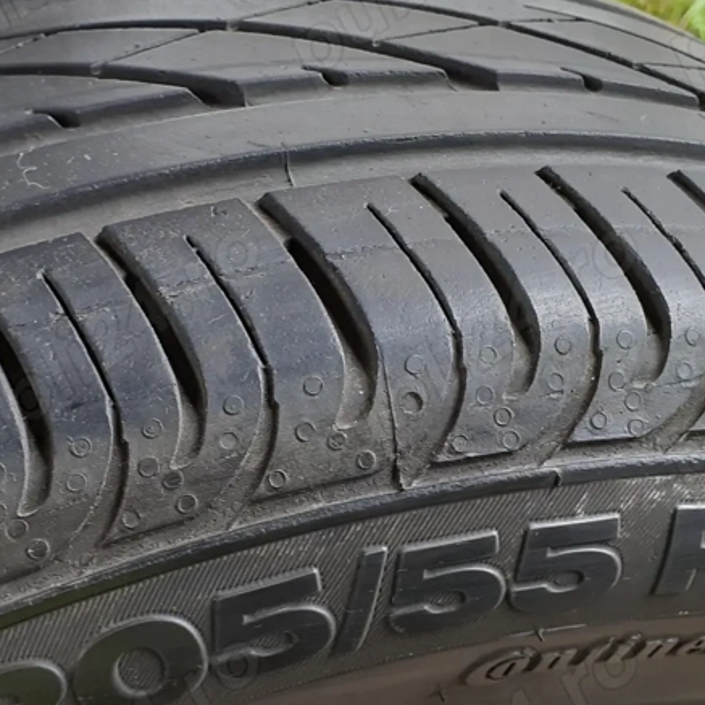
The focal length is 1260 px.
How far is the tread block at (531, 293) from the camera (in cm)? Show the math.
Edges: (475, 174), (495, 454)
True span ~ 4.6 cm
Span in pixels = sqrt((495 - 475)**2 + (454 - 174)**2) = 281 px
Distance = focal length * true span / span in pixels = 1260 * 4.6 / 281 = 20.6 cm
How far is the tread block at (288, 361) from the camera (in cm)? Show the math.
Edges: (240, 201), (318, 487)
True span ~ 4.6 cm
Span in pixels = sqrt((318 - 240)**2 + (487 - 201)**2) = 296 px
Distance = focal length * true span / span in pixels = 1260 * 4.6 / 296 = 19.6 cm
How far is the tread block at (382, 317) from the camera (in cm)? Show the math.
Edges: (270, 193), (414, 479)
True span ~ 5.1 cm
Span in pixels = sqrt((414 - 270)**2 + (479 - 193)**2) = 320 px
Distance = focal length * true span / span in pixels = 1260 * 5.1 / 320 = 20.1 cm
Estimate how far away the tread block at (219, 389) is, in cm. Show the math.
Edges: (179, 212), (191, 518)
True span ~ 4.7 cm
Span in pixels = sqrt((191 - 179)**2 + (518 - 212)**2) = 306 px
Distance = focal length * true span / span in pixels = 1260 * 4.7 / 306 = 19.4 cm
